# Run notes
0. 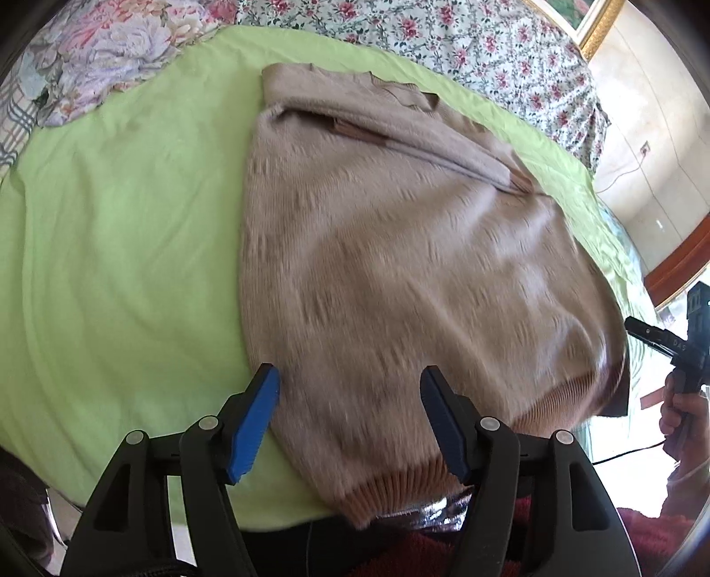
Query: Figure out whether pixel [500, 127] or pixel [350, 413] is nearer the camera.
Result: pixel [350, 413]
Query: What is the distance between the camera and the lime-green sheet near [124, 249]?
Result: 132 mm
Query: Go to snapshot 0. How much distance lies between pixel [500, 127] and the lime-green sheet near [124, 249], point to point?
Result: 708 mm
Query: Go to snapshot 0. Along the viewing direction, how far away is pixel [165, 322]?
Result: 125 mm
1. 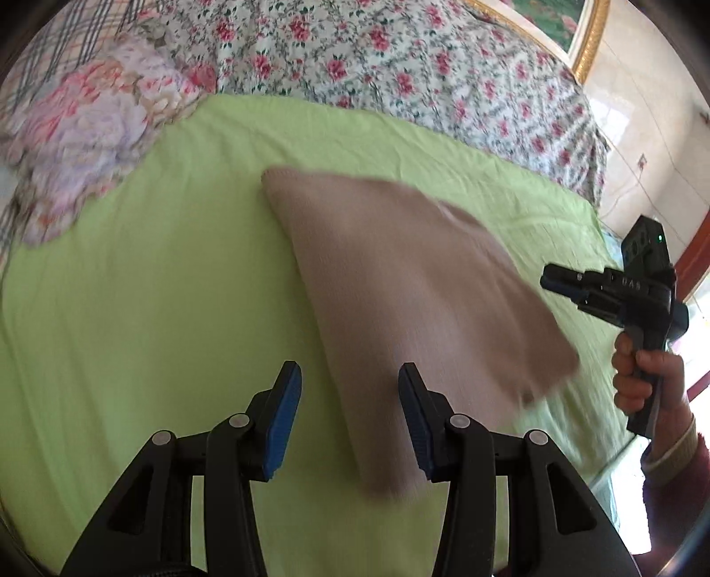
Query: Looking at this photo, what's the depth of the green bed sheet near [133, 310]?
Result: 170 mm
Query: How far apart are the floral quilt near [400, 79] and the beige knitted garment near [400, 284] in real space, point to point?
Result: 496 mm
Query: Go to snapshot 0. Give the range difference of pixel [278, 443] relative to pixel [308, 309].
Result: -29 mm
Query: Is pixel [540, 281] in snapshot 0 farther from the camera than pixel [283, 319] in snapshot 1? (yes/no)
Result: yes
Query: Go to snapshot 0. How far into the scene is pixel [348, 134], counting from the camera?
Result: 249 mm
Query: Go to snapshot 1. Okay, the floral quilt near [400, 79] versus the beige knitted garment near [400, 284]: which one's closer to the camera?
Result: the beige knitted garment
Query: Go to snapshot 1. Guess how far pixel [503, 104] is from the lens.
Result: 465 mm
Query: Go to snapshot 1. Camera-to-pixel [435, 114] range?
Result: 479 mm
